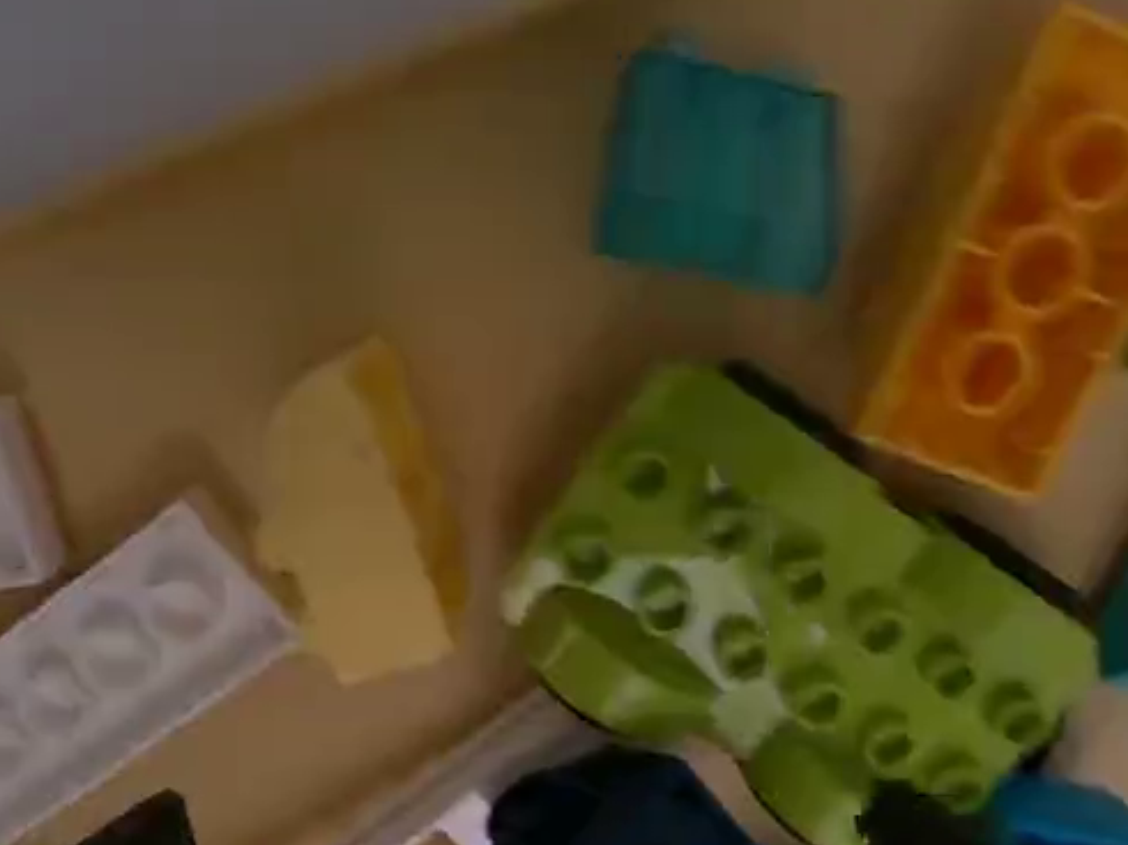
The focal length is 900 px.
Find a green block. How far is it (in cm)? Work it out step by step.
Position in the image: (723, 583)
Edges: (719, 743), (886, 500)
Apparent span = √((886 - 719)² + (743 - 500)²) = 295 px
True span ≈ 4.8 cm
Depth = focal length × true span / apparent span = 900 × 4.8 / 295 = 14.6 cm
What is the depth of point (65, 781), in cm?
16.8
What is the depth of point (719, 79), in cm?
13.1
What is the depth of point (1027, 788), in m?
0.170
